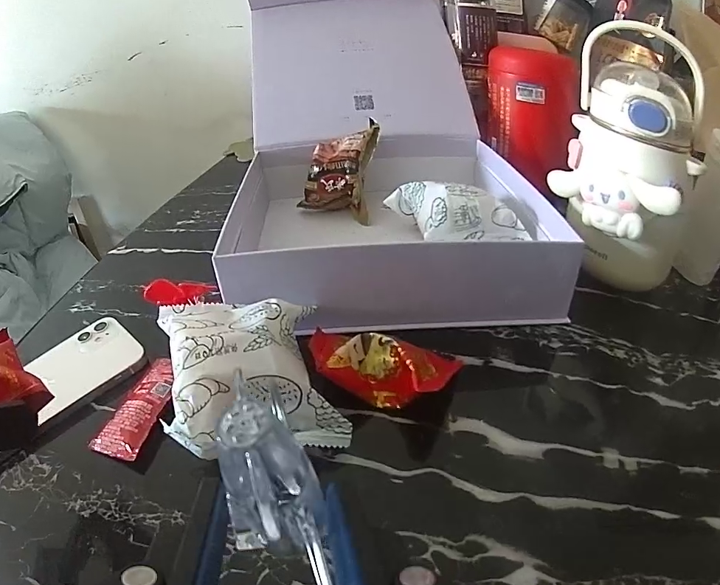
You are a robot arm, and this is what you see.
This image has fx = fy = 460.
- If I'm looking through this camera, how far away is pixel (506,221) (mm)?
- 314 mm
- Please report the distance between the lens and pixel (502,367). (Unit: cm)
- 25.0 cm
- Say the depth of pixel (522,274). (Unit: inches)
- 10.3 in
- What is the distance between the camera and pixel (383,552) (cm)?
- 7.6 cm
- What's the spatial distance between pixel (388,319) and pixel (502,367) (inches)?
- 2.9 in
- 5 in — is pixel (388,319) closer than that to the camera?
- No
